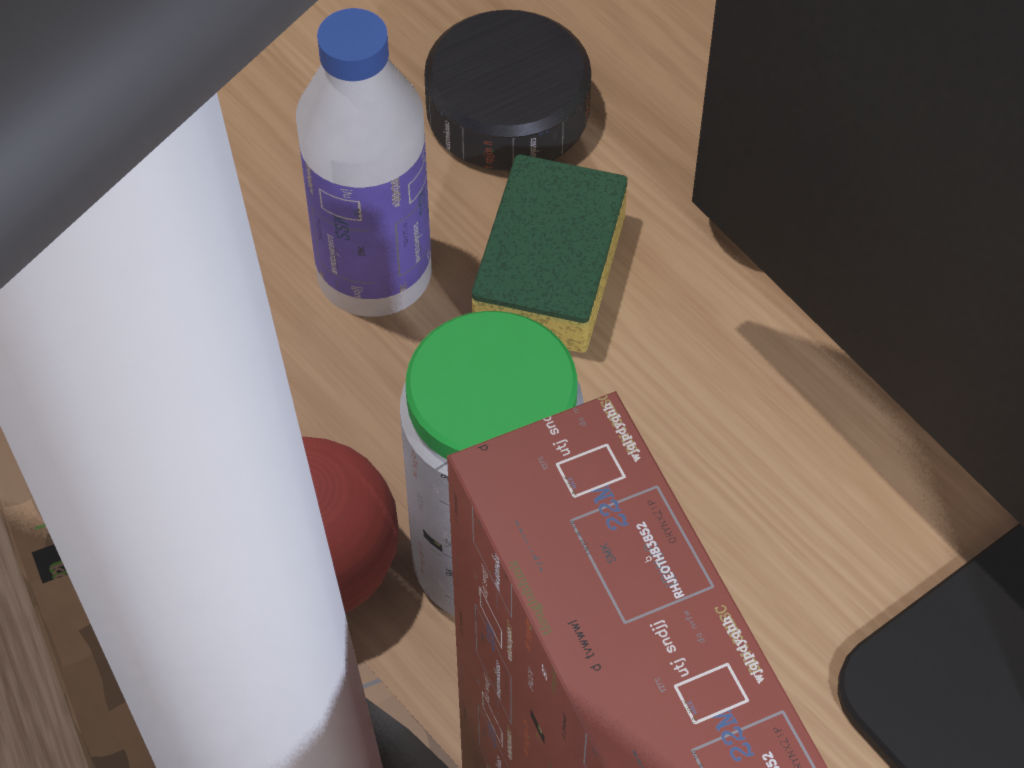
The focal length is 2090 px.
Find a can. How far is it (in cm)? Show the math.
Location: (507, 88)
Opposite edges: (425, 86), (589, 94)
Size in pixels = √((589 − 425)² + (94 − 86)²) = 164 px
Physical size ≈ 8.3 cm
Depth = focal length × physical size / size in pixels = 2090 × 8.3 / 164 = 105.8 cm
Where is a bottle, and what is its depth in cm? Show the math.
Location: (364, 170)
Opposite edges: (303, 169), (425, 154)
Size in pixels = √((425 − 303)² + (169 − 154)²) = 123 px
Physical size ≈ 5.5 cm
Depth = focal length × physical size / size in pixels = 2090 × 5.5 / 123 = 93.5 cm
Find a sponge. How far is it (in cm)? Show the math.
Location: (552, 246)
Opposite edges: (491, 232), (610, 266)
Size in pixels = √((610 − 491)² + (266 − 232)²) = 124 px
Physical size ≈ 6.0 cm
Depth = focal length × physical size / size in pixels = 2090 × 6.0 / 124 = 101.1 cm
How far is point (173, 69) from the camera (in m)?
0.389
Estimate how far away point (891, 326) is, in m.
0.862
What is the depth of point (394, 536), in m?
0.906
